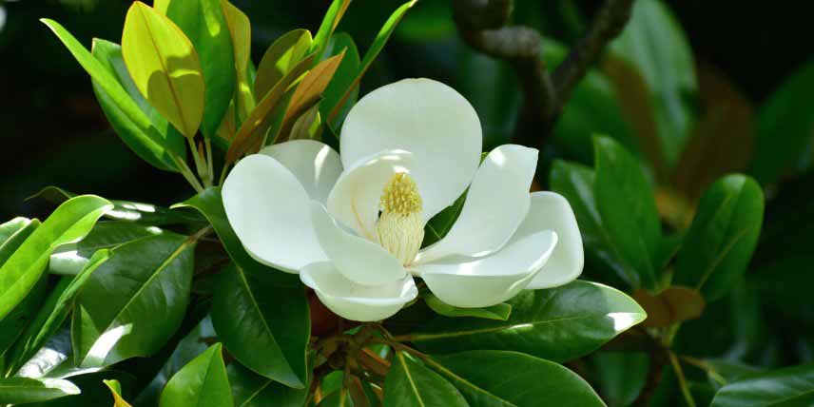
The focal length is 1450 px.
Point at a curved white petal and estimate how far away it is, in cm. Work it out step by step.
Location: (418, 135)
Endpoints: (358, 103), (475, 167)
Apparent size = sqrt((475 - 358)**2 + (167 - 103)**2) = 133 px
Actual size ~ 7.6 cm
Distance from the camera = focal length * actual size / apparent size = 1450 * 7.6 / 133 = 82.9 cm
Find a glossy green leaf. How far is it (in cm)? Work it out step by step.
Location: (540, 324)
Endpoints: (399, 338), (643, 311)
Apparent size = sqrt((643 - 399)**2 + (338 - 311)**2) = 245 px
Actual size ~ 13.4 cm
Distance from the camera = focal length * actual size / apparent size = 1450 * 13.4 / 245 = 79.3 cm
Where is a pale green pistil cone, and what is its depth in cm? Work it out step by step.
Location: (400, 219)
Endpoints: (399, 173), (402, 263)
Apparent size = sqrt((402 - 399)**2 + (263 - 173)**2) = 90 px
Actual size ~ 5.0 cm
Distance from the camera = focal length * actual size / apparent size = 1450 * 5.0 / 90 = 80.6 cm
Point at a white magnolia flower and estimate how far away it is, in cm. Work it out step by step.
Location: (397, 204)
Endpoints: (222, 193), (576, 224)
Apparent size = sqrt((576 - 222)**2 + (224 - 193)**2) = 355 px
Actual size ~ 19.5 cm
Distance from the camera = focal length * actual size / apparent size = 1450 * 19.5 / 355 = 79.6 cm
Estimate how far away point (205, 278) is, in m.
0.828
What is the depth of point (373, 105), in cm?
80.6
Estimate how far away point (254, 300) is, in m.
0.767
